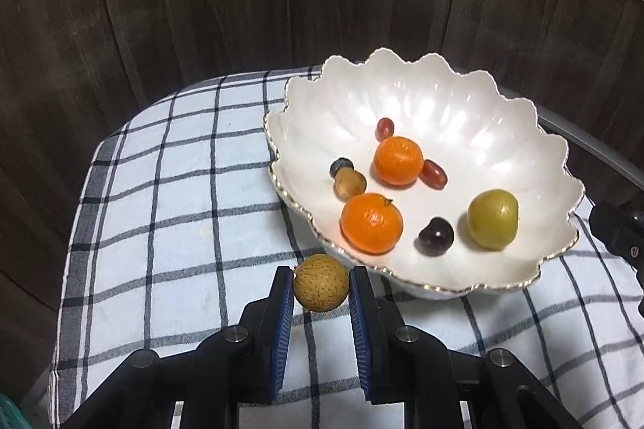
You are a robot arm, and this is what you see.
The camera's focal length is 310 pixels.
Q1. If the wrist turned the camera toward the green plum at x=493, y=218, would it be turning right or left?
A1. right

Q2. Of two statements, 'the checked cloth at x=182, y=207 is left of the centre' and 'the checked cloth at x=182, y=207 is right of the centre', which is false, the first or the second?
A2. the second

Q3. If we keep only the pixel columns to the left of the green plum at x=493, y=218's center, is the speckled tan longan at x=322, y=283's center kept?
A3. yes

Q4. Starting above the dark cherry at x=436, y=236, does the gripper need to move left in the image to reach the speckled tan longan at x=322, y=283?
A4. yes

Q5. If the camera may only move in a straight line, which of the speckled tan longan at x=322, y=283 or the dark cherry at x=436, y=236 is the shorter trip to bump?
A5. the speckled tan longan

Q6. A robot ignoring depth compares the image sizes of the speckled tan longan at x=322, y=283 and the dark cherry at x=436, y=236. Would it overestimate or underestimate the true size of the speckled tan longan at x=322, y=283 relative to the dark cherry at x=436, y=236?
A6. overestimate

